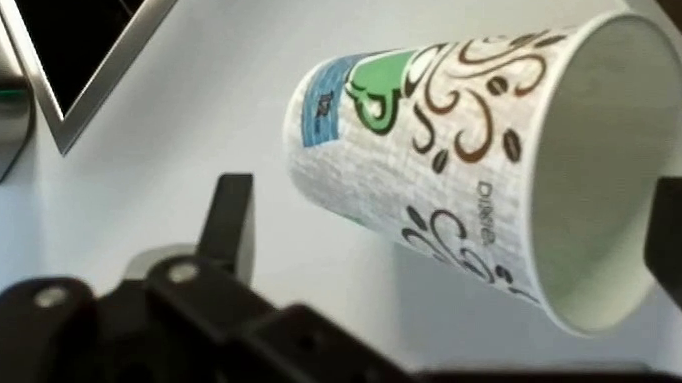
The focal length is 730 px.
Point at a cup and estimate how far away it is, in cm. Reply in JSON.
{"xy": [489, 145], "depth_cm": 18.3}
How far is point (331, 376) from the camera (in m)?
0.09
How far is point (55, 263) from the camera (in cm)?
51.2
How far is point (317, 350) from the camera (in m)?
0.09
